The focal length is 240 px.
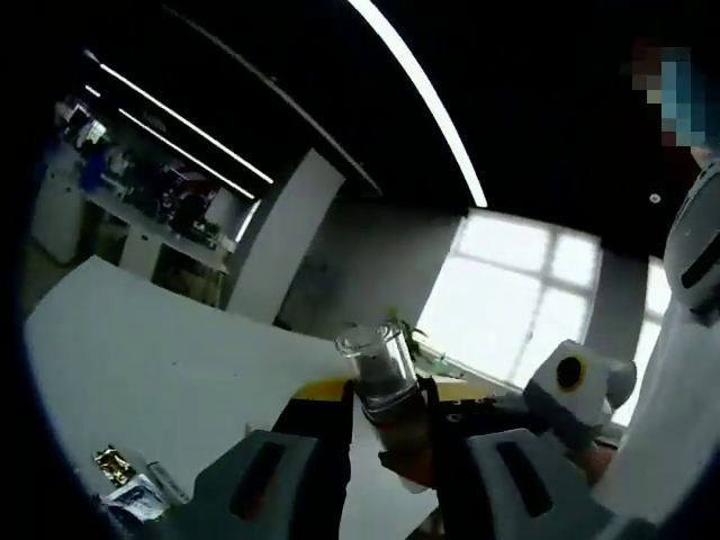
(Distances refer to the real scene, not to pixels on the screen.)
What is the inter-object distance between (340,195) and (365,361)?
4172 millimetres

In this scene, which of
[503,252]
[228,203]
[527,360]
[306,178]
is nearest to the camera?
[527,360]

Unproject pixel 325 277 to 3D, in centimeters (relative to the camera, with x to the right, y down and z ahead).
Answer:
(-84.9, -0.6, 340.2)

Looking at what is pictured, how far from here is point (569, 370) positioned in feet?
0.414

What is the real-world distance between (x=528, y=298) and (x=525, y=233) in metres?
0.731

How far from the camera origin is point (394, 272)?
9.542 ft

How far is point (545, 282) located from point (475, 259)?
81.9 cm

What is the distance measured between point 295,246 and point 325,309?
95.6cm

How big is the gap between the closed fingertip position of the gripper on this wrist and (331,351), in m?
1.322

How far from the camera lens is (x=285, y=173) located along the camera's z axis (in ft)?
8.695

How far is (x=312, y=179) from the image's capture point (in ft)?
8.892

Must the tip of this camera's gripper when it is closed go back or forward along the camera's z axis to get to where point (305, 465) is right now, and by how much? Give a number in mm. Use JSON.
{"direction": "back", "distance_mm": 78}

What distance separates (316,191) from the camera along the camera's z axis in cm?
281.4

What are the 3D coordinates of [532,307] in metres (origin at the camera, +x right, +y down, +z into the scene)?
(1.447, 0.292, 1.989)

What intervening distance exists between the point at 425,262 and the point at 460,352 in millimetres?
1105

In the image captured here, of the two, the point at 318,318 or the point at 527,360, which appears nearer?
the point at 527,360

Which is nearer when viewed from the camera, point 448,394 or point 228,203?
point 448,394

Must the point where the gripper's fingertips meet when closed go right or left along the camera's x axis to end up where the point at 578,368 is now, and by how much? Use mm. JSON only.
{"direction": "right", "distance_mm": 144}

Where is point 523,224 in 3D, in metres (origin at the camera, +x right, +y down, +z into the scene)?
(1.558, -0.594, 2.291)

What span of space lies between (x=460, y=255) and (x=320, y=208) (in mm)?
1851

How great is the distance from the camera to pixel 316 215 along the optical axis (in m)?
2.940

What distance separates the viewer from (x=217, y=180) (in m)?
4.567

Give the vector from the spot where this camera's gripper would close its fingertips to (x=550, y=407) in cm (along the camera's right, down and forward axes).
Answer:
(12.7, 4.7, 0.2)

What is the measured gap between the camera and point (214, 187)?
437.2 cm

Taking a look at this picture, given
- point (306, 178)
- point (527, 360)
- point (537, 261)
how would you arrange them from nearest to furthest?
1. point (527, 360)
2. point (537, 261)
3. point (306, 178)

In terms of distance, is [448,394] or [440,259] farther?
[440,259]

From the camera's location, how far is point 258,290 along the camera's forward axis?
263.8cm
